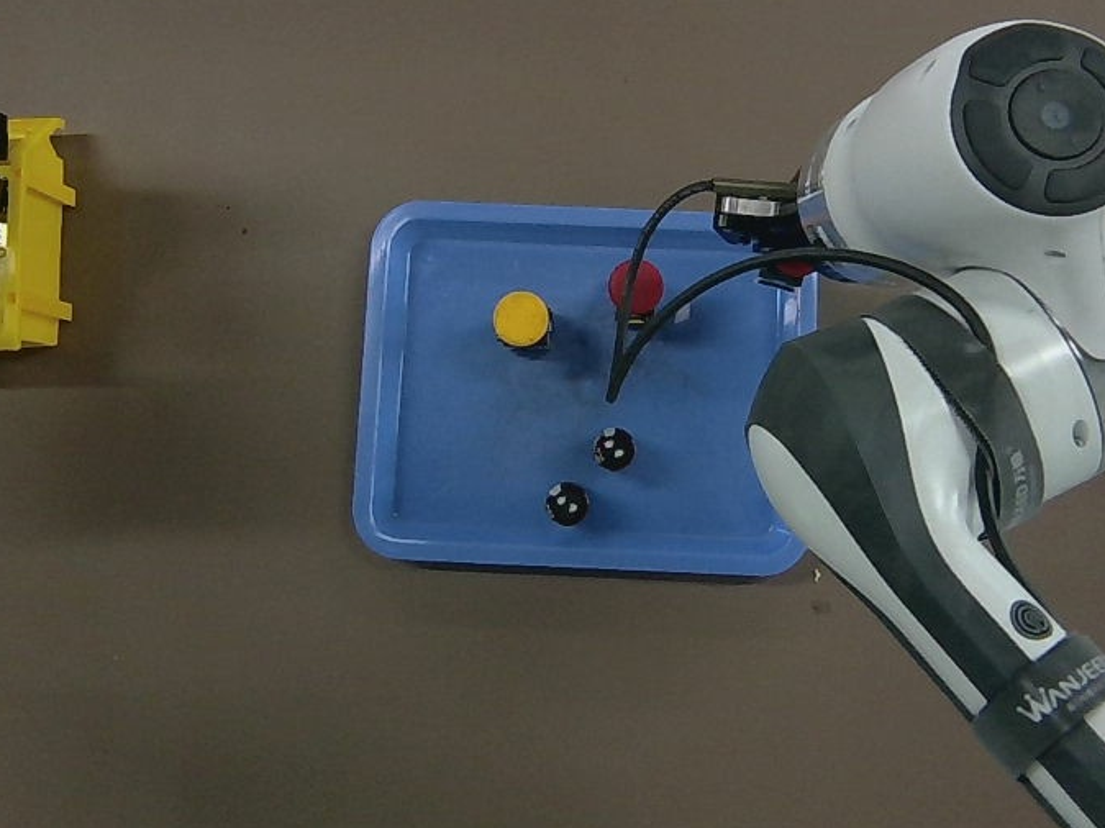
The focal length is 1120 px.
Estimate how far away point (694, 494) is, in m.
0.84
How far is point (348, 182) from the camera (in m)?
0.88
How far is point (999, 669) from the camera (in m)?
0.37
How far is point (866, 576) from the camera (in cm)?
41.2
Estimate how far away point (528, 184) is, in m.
0.87
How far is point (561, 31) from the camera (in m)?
0.89
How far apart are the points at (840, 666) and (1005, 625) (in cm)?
48.7
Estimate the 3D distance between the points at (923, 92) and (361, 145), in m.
0.57
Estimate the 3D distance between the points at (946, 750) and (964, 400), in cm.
51.5
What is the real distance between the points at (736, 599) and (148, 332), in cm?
48.7
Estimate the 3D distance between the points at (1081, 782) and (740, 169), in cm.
58.9
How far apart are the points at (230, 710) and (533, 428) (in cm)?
30.2
